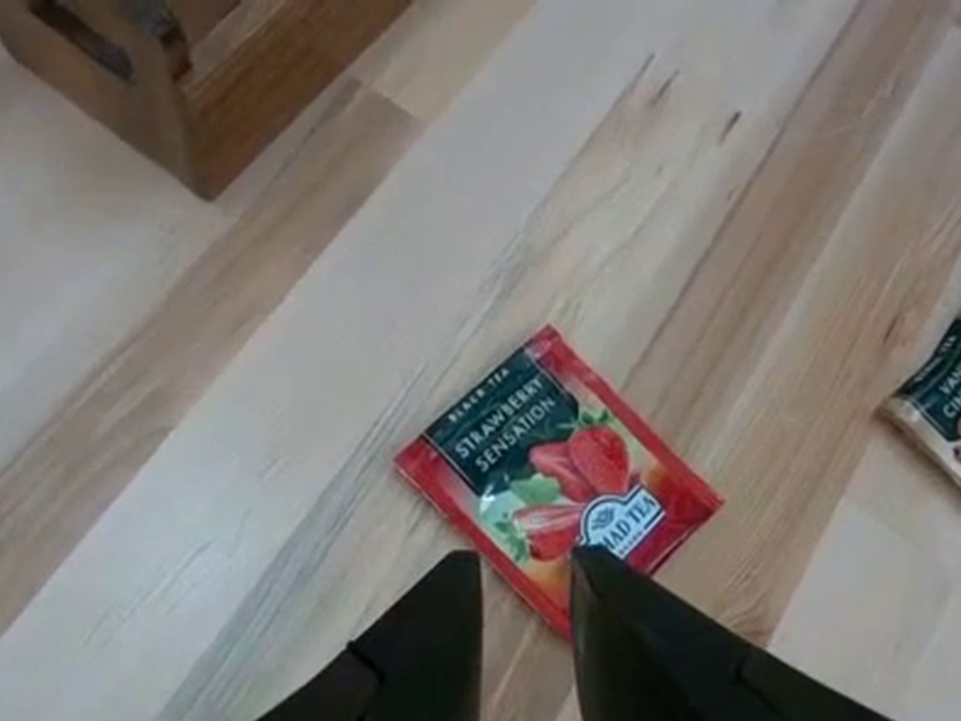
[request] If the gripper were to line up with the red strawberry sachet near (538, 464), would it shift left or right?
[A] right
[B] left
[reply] A
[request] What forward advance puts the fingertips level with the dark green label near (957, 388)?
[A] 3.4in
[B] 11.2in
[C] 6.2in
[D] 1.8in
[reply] C
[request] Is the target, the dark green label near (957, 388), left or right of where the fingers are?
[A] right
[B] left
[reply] A
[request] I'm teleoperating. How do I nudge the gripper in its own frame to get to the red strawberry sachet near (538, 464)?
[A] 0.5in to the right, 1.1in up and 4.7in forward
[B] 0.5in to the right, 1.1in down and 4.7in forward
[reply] B
